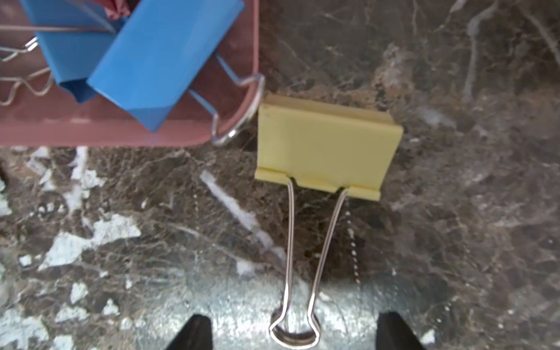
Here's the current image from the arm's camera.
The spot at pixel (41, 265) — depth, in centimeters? About 14.4 centimeters.
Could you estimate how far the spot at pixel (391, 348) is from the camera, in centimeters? Somewhere near 8.5 centimeters.
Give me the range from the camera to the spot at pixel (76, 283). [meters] Around 0.144 meters.
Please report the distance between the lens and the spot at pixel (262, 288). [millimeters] Estimated at 140 millimeters.
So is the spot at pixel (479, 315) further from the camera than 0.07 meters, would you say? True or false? true
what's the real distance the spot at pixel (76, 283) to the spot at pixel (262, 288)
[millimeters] About 82 millimeters.
